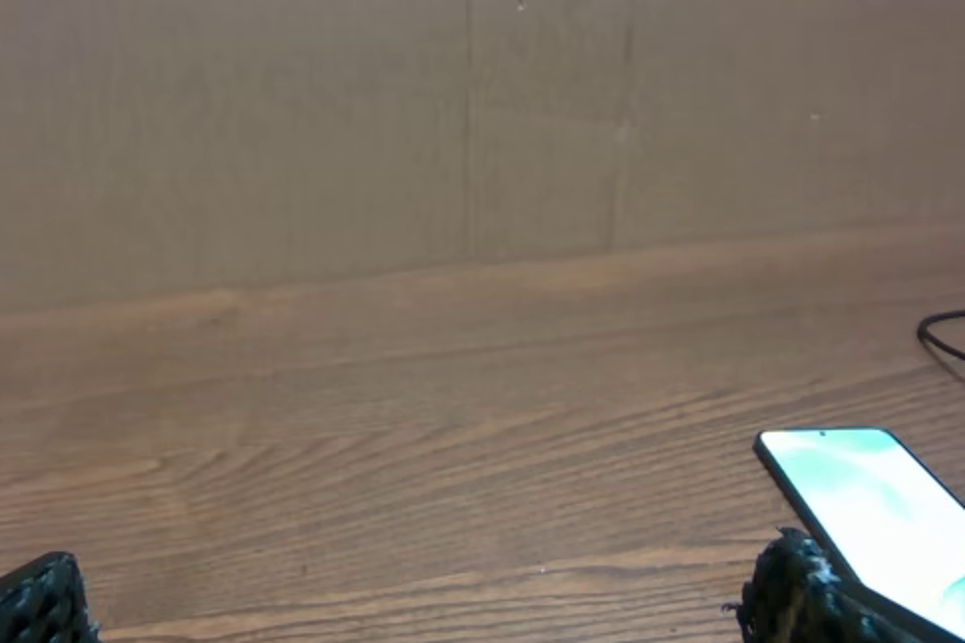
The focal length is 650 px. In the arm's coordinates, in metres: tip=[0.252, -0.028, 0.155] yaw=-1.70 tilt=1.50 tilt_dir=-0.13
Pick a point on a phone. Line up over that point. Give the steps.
Phone: pixel (900, 534)
Where the gripper would land: below the picture
Error right in the picture ≈ 0.230 m
Error up in the picture ≈ 0.154 m
Picture right, in the arm's axes = (cos(yaw), sin(yaw)) = (cos(-1.70), sin(-1.70)) = (-0.129, -0.992)
Picture up, in the arm's axes = (-sin(yaw), cos(yaw)) = (0.992, -0.129)
Move = error right × picture right + error up × picture up = 0.230 × (-0.129, -0.992) + 0.154 × (0.992, -0.129) = (0.123, -0.248) m
Target = tip + move = (0.252, -0.028) + (0.123, -0.248) = (0.375, -0.276) m
Distance to move = √(0.123² + (-0.248)²) = 0.277 m
Lined up before moving (within 0.02 m)? 0.277 ≥ 0.02, so no
